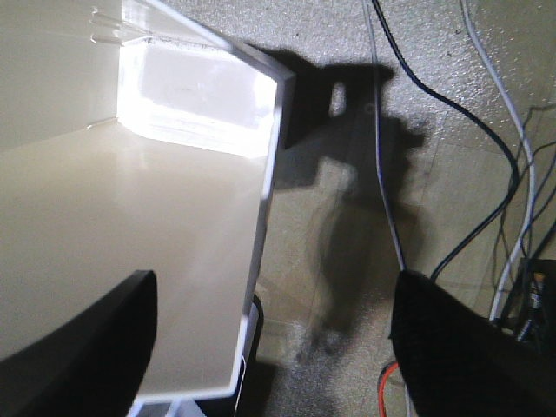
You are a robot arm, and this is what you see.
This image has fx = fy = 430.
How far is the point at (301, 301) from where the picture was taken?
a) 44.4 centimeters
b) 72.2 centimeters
b) 72.2 centimeters
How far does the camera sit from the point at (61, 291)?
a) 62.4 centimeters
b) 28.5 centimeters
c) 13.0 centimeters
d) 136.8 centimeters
b) 28.5 centimeters
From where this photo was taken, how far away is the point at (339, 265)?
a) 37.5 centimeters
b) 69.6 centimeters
b) 69.6 centimeters
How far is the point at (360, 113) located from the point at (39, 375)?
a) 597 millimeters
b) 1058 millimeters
a) 597 millimeters
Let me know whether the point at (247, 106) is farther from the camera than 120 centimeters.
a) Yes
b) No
b) No
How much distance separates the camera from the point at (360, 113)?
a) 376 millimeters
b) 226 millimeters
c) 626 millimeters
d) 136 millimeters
c) 626 millimeters
